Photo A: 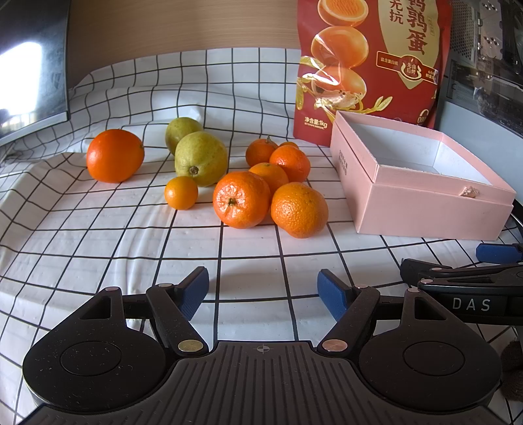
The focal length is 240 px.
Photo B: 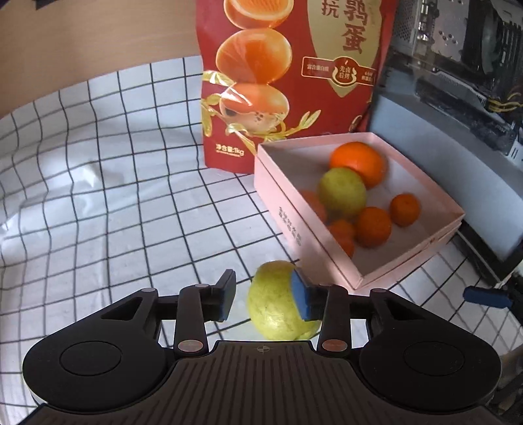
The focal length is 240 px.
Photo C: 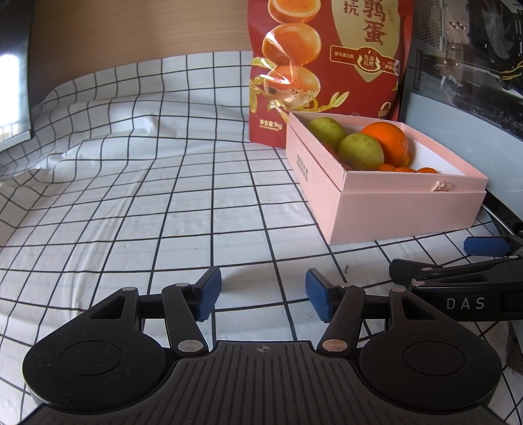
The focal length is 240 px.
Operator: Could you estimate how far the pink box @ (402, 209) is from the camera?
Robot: 181 mm
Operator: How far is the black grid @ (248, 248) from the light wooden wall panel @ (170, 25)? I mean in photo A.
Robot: 419 mm
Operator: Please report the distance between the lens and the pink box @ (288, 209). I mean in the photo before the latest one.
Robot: 241 mm
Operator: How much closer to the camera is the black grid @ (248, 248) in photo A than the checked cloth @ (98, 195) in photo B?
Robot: 70 mm
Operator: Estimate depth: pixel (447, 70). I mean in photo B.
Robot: 233 mm
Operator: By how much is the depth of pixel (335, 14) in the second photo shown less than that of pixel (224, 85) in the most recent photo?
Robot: 183 mm
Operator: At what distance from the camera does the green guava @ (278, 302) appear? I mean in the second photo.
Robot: 146 mm
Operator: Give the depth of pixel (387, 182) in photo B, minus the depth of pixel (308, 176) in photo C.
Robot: 98 mm
